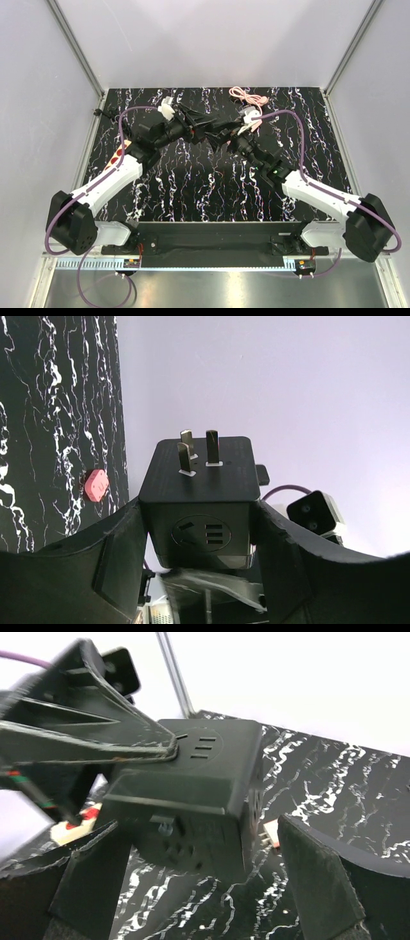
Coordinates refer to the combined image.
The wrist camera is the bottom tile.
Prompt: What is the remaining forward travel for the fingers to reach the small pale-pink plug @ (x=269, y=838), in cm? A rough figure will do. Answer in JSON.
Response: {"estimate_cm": 13}

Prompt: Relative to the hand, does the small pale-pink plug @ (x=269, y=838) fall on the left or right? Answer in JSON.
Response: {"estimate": "right"}

